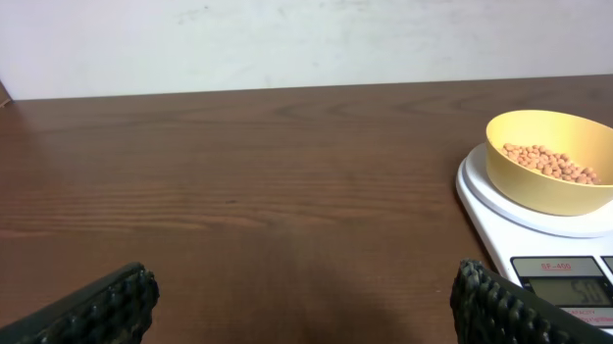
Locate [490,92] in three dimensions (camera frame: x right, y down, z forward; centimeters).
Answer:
(32.5, -14.0, 55.8)

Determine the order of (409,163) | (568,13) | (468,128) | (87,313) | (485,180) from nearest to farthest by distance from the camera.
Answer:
(87,313), (485,180), (409,163), (468,128), (568,13)

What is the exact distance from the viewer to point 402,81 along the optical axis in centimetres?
59.9

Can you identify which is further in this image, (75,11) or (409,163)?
(75,11)

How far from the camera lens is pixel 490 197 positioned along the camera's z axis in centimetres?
29.0

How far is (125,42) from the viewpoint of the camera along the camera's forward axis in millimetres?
535

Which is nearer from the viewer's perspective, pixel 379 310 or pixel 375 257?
pixel 379 310

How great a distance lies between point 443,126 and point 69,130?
0.569 metres

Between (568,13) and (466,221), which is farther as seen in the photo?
(568,13)

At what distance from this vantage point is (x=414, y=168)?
388 millimetres

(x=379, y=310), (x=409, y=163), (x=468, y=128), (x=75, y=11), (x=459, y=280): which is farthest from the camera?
(x=75, y=11)

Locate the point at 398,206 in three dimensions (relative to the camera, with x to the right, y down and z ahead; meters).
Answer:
(0.097, 0.036, 0.335)

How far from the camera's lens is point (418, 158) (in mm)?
403

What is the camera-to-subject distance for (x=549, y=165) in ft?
1.015

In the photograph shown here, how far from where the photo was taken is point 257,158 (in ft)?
1.354

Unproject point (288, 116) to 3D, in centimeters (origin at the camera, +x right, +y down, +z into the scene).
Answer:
(-2.8, -8.8, 50.3)

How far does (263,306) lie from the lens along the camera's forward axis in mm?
250

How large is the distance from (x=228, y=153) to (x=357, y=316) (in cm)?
26.9

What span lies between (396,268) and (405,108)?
314mm

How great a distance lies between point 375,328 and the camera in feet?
0.764

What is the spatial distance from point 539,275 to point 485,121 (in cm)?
29.4

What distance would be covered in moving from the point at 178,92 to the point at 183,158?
230 millimetres

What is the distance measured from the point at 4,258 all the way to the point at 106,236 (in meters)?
0.088
